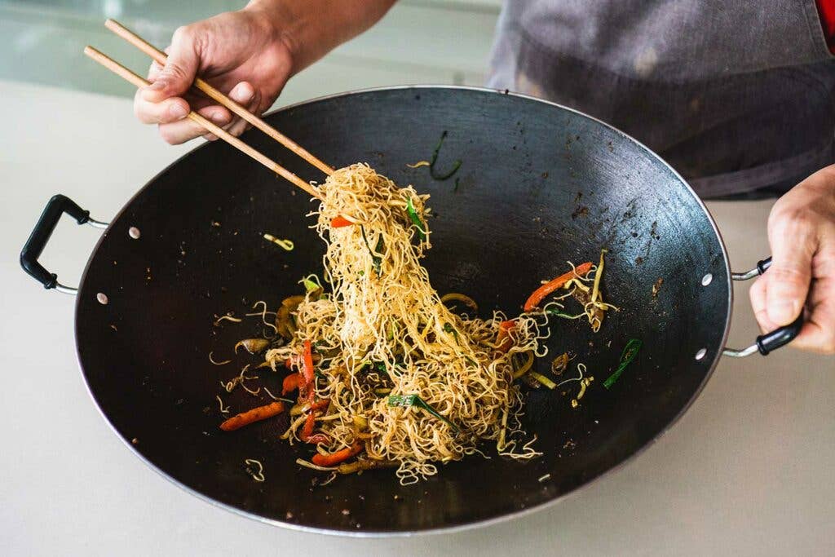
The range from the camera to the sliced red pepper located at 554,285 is 0.82 m.
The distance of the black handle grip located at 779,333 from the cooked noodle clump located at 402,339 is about 0.27 m.
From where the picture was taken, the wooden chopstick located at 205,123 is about 0.78 m away.
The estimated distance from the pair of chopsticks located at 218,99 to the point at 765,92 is 0.42 m.
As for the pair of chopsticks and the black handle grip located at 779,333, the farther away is the pair of chopsticks.
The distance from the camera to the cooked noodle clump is 0.81 m.
